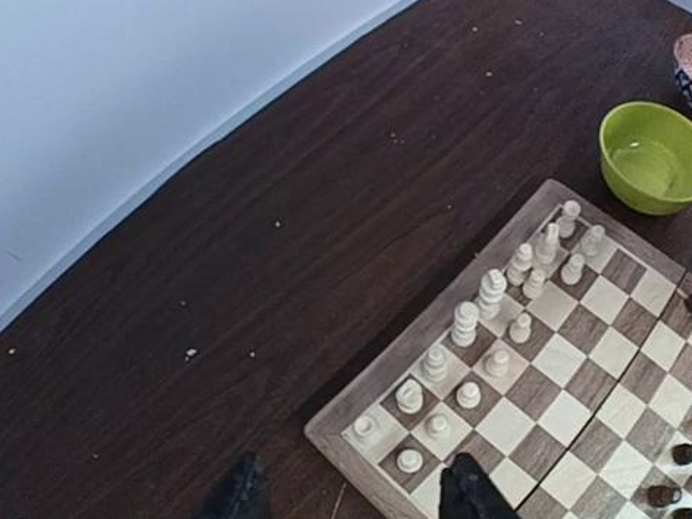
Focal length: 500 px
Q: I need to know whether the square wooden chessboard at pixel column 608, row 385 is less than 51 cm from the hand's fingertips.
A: Yes
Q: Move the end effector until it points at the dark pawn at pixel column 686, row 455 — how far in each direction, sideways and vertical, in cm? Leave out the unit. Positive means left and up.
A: [-22.2, -16.0]
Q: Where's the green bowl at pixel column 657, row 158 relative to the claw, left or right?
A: right
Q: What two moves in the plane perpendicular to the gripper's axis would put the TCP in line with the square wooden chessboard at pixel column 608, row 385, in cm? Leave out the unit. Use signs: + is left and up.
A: [-17.8, -14.3]
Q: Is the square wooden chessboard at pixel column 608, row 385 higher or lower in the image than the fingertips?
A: Higher
